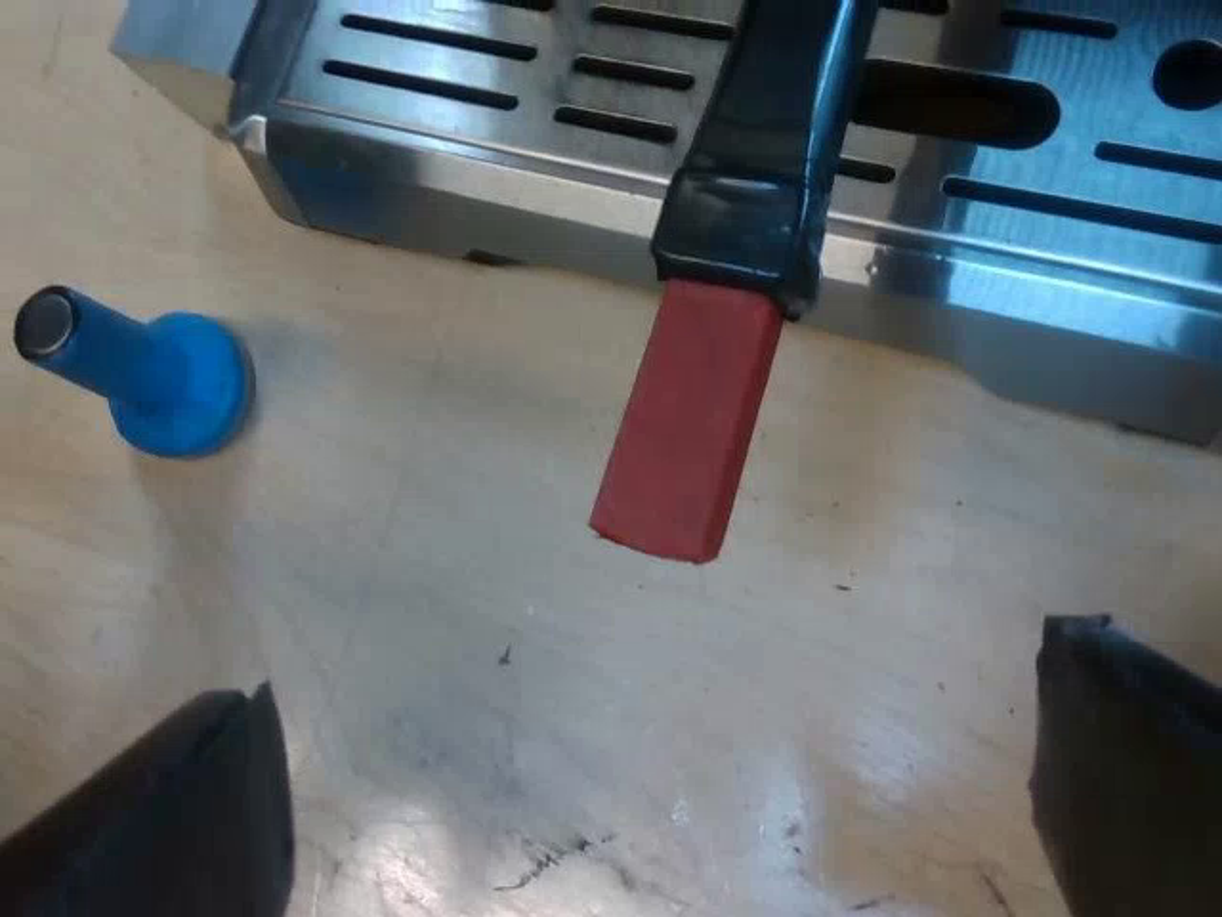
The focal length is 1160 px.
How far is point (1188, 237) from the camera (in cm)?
27.7
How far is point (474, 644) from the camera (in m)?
0.362
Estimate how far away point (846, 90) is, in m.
0.201
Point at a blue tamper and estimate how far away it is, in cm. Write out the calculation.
Pixel: (163, 373)
Endpoints: (18, 352), (253, 400)
Span in pixels = sqrt((253 - 18)**2 + (400 - 352)**2) = 240 px
Actual span ~ 7.5 cm
Depth = focal length * actual span / span in pixels = 1160 * 7.5 / 240 = 36.2 cm
